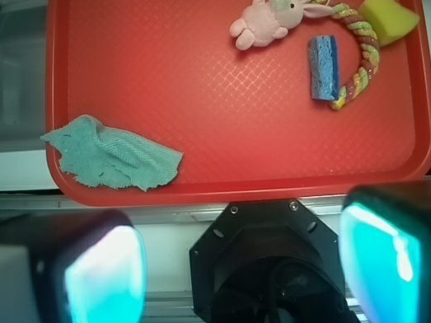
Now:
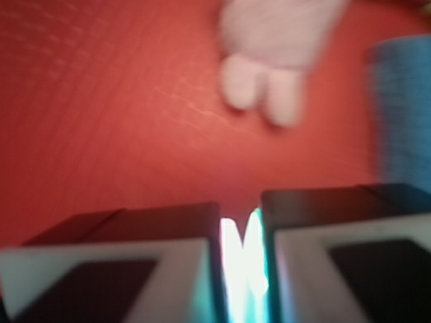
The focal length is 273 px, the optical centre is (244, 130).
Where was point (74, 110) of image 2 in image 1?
[192, 31]
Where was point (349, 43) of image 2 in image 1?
[311, 34]
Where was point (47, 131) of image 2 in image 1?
[179, 37]
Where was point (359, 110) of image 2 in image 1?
[307, 62]
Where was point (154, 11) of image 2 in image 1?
[235, 1]
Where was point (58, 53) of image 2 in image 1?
[192, 8]
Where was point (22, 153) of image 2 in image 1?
[165, 43]
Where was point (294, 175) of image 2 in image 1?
[273, 81]
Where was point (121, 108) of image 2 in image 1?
[211, 36]
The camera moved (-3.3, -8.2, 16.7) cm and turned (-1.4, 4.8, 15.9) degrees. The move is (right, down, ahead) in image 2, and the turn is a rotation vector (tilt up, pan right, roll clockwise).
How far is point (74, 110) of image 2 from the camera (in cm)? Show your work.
Same point in image 1: (192, 31)
Lens distortion: too large to triangulate
Depth ≈ 11.9 cm
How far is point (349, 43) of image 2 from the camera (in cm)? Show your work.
Same point in image 1: (311, 34)
Lens distortion: small
Without the rotation = (311, 34) rotated by (1.4, -4.8, -15.9) degrees = (259, 16)
Shift in x = 259 - 349 = -90 px
Pixels from centre = 259 - 244 = 15 px
Depth = (focal length × move right - pixels from centre × move ahead) / shift = (273 × (-3.3) - 15 × 16.7) / (-90) = (-900.9 - 250.5) / (-90) = -1151.4 / (-90) = 12.8 cm
